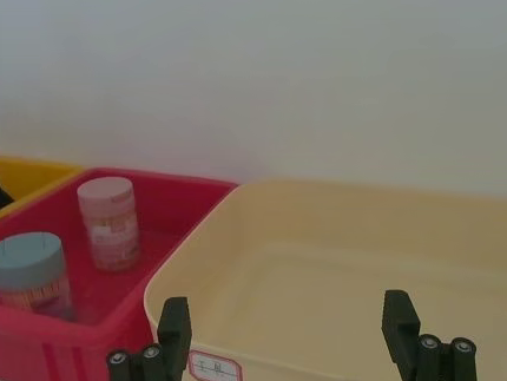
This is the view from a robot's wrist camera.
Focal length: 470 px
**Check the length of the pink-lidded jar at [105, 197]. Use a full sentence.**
Physically, the pink-lidded jar at [105, 197] is about 0.090 meters in length.

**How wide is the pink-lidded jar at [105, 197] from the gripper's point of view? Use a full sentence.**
To grasp the pink-lidded jar at [105, 197], the gripper must open about 0.045 meters.

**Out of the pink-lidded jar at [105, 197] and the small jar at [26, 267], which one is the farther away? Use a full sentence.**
Seen from the camera, of the pink-lidded jar at [105, 197] and the small jar at [26, 267] the further one is the pink-lidded jar.

